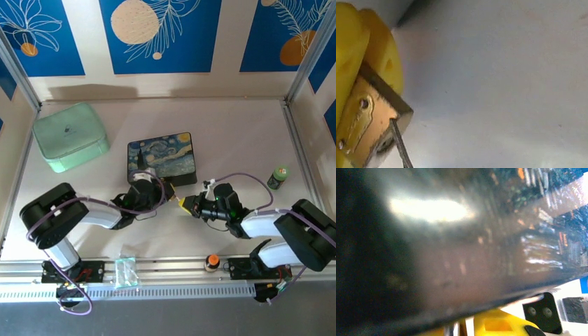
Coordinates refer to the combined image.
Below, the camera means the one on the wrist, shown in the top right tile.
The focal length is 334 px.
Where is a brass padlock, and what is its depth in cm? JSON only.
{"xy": [364, 126], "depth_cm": 10.7}
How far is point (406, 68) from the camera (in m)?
0.245
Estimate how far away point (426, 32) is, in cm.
20.6
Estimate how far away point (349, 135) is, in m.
0.111
